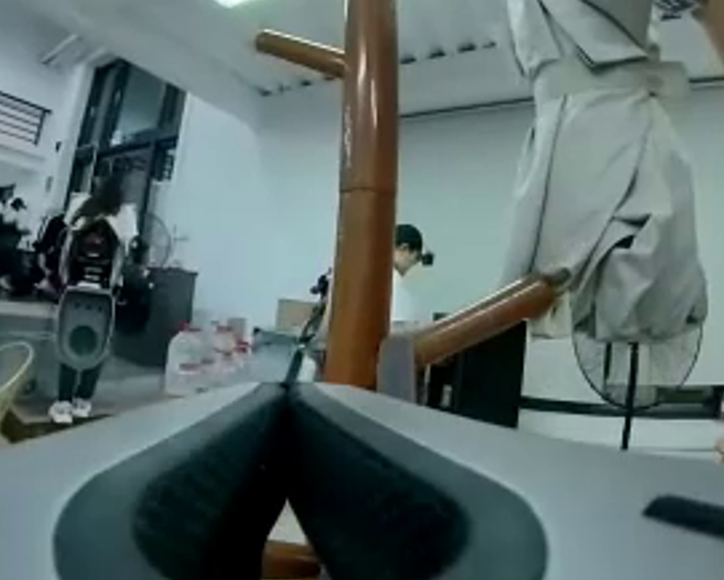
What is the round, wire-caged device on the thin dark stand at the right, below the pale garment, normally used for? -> Blowing air to cool people
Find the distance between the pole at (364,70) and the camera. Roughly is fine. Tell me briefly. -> Close to 0.2 meters.
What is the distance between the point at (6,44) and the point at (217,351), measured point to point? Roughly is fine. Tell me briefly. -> Approximately 7.4 meters.
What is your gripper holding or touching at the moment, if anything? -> It doesn't appear to be holding anything.
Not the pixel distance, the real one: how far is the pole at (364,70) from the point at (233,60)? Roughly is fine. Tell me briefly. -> 3.6 meters or so.
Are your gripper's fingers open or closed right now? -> Closed or nearly closed
